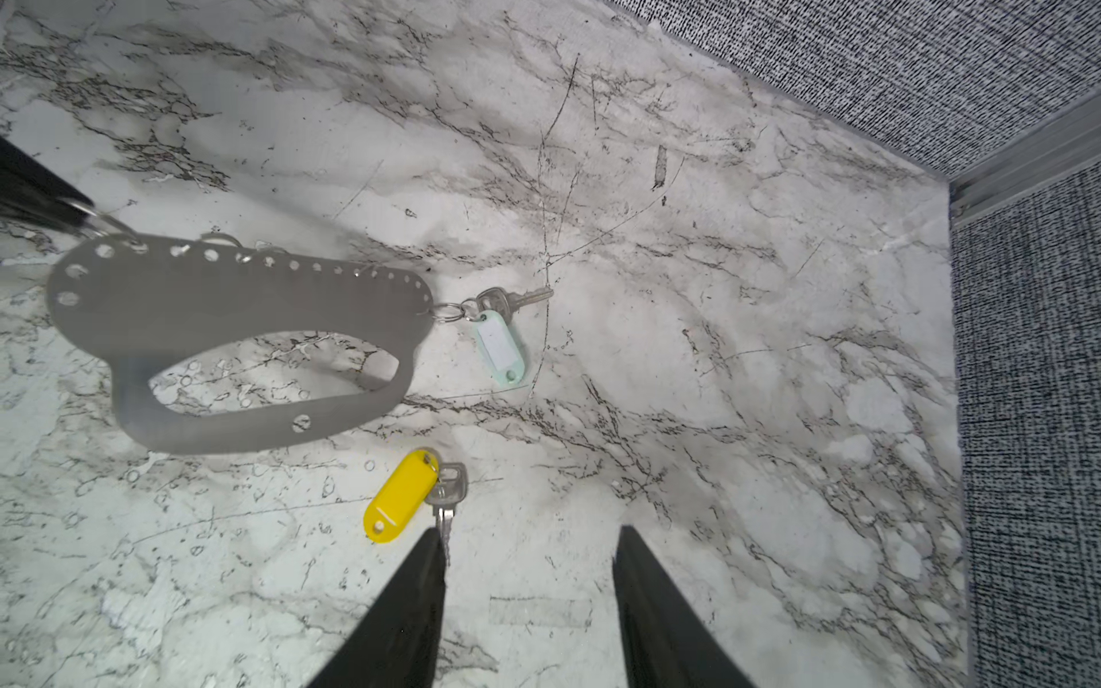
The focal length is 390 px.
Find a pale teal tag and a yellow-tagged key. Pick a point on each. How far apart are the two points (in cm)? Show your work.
Pale teal tag: at (499, 350), depth ~ 24.4 cm
Yellow-tagged key: at (407, 488), depth ~ 20.9 cm
Gap across the image ~ 8.3 cm
Depth gap = 24.4 - 20.9 = 3.5 cm
Straight-line distance = sqrt(gap across the image**2 + depth gap**2) = sqrt(8.3**2 + 3.5**2) = 9.0 cm
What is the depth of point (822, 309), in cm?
31.2
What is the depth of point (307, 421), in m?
0.215
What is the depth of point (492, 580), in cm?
21.1
